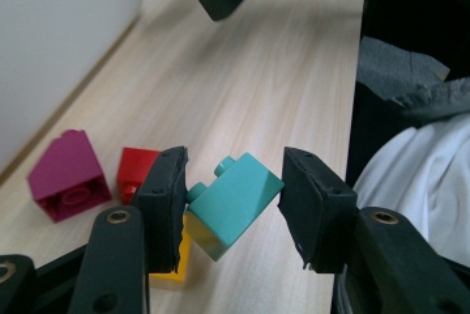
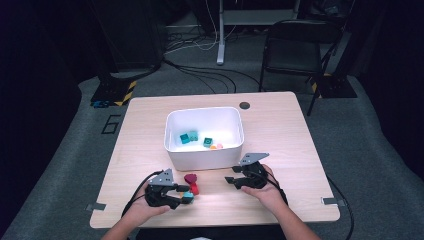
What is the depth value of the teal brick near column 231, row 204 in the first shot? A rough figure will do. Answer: 8 centimetres.
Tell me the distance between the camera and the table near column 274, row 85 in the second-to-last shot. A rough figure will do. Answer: 23 centimetres.
